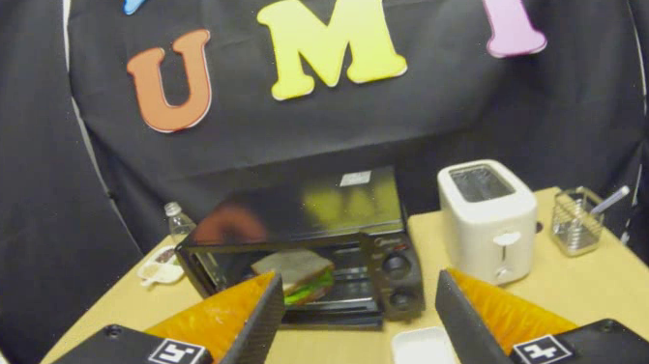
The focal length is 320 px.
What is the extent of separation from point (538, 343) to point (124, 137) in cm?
103.3

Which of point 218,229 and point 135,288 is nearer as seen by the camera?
point 218,229

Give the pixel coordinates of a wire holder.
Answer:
(576, 221)

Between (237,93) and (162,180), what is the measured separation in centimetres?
38.6

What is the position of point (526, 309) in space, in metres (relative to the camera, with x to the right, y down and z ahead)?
(0.075, 0.058, 0.090)

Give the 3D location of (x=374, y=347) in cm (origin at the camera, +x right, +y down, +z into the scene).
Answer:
(6.9, 28.2, 39.7)

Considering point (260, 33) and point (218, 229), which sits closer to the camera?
point (218, 229)

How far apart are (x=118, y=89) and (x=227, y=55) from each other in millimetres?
383

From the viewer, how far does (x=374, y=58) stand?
0.686m

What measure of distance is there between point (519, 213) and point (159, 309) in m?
0.702

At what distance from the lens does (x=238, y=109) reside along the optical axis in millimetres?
779

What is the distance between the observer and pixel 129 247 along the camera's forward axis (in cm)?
83.9

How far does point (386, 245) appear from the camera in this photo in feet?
1.132

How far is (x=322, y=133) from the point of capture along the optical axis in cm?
76.0

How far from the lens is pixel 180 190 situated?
867 millimetres

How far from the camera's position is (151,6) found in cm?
68.0

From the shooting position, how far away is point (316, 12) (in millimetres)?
676

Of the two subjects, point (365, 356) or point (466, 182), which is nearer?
point (365, 356)
